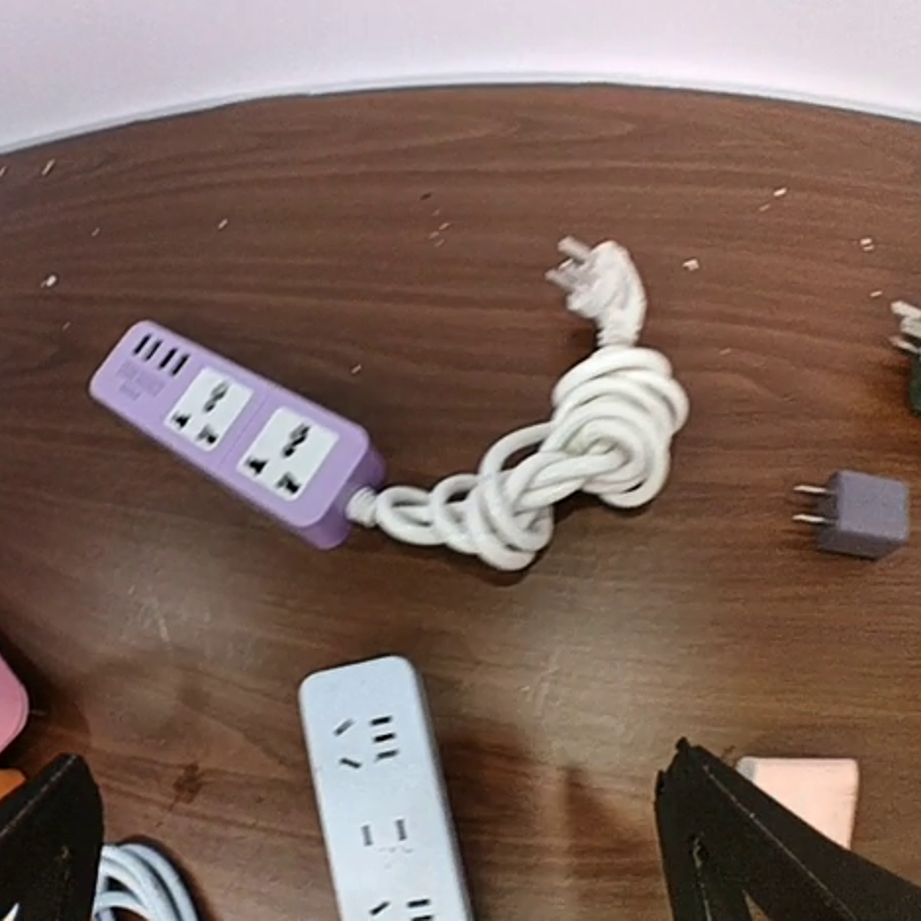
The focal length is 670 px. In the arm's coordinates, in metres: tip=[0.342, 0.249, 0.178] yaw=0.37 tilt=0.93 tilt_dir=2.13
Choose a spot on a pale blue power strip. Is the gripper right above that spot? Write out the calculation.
Pale blue power strip: pixel (385, 804)
Where the gripper would land: (487, 781)
Offset right in the image ~ -0.034 m
Offset up in the image ~ -0.006 m
Image right, in the arm's axes = (cos(yaw), sin(yaw)) = (cos(0.37), sin(0.37)) = (0.932, 0.362)
Image up, in the arm's axes = (-sin(yaw), cos(yaw)) = (-0.362, 0.932)
Move = offset right * image right + offset up * image up = -0.034 * (0.932, 0.362) + (-0.006) * (-0.362, 0.932) = (-0.030, -0.018) m
Target = tip + move = (0.342, 0.249) + (-0.030, -0.018) = (0.312, 0.231) m
Length of the move = sqrt((-0.030)**2 + (-0.018)**2) = 0.035 m
Lined up (within 0.02 m)? 0.035 >= 0.02, so no
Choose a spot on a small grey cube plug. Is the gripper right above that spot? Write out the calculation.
Small grey cube plug: pixel (861, 514)
Where the gripper would land: (487, 781)
Offset right in the image ~ 0.161 m
Offset up in the image ~ 0.079 m
Image right, in the arm's axes = (cos(yaw), sin(yaw)) = (cos(0.37), sin(0.37)) = (0.932, 0.362)
Image up, in the arm's axes = (-sin(yaw), cos(yaw)) = (-0.362, 0.932)
Move = offset right * image right + offset up * image up = 0.161 * (0.932, 0.362) + 0.079 * (-0.362, 0.932) = (0.121, 0.132) m
Target = tip + move = (0.342, 0.249) + (0.121, 0.132) = (0.463, 0.381) m
Length of the move = sqrt(0.121**2 + 0.132**2) = 0.179 m
Lined up (within 0.02 m)? 0.179 >= 0.02, so no
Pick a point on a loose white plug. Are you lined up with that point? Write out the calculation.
Loose white plug: pixel (596, 279)
Where the gripper would land: (487, 781)
Offset right in the image ~ 0.069 m
Offset up in the image ~ 0.194 m
Image right, in the arm's axes = (cos(yaw), sin(yaw)) = (cos(0.37), sin(0.37)) = (0.932, 0.362)
Image up, in the arm's axes = (-sin(yaw), cos(yaw)) = (-0.362, 0.932)
Move = offset right * image right + offset up * image up = 0.069 * (0.932, 0.362) + 0.194 * (-0.362, 0.932) = (-0.006, 0.206) m
Target = tip + move = (0.342, 0.249) + (-0.006, 0.206) = (0.336, 0.455) m
Length of the move = sqrt((-0.006)**2 + 0.206**2) = 0.206 m
Lined up (within 0.02 m)? 0.206 >= 0.02, so no
